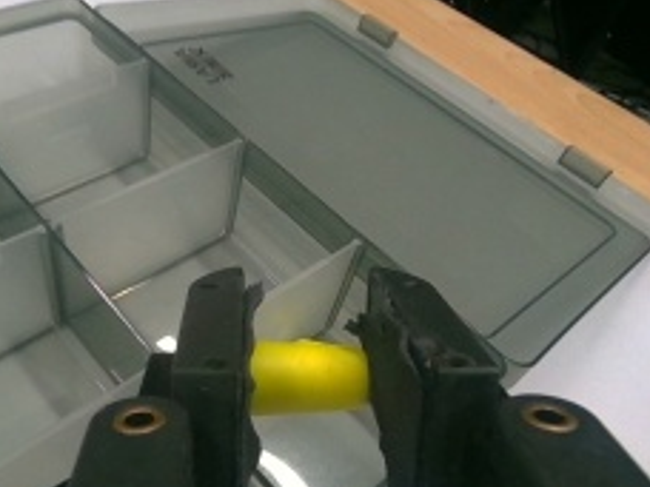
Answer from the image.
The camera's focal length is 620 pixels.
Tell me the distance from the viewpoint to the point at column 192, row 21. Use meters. 0.276
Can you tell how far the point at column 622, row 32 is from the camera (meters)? 1.799
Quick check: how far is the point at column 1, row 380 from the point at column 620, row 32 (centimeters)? 196.0
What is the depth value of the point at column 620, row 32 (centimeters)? 180.4
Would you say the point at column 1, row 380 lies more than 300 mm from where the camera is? No
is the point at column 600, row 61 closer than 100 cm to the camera No
